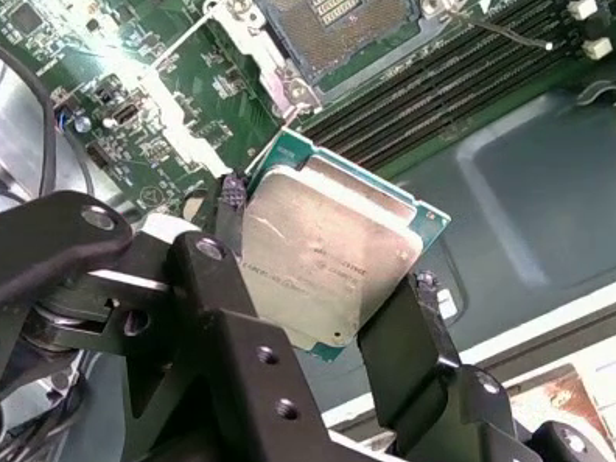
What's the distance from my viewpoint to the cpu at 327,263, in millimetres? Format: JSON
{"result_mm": 150}
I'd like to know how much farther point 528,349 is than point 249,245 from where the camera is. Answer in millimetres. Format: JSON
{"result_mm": 49}
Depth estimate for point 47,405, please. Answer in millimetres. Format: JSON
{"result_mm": 297}
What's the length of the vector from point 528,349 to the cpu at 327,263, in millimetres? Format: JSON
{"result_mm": 84}
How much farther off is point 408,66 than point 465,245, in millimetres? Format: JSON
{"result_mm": 41}
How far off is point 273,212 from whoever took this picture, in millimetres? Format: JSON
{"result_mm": 143}
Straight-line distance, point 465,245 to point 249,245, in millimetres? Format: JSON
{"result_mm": 136}
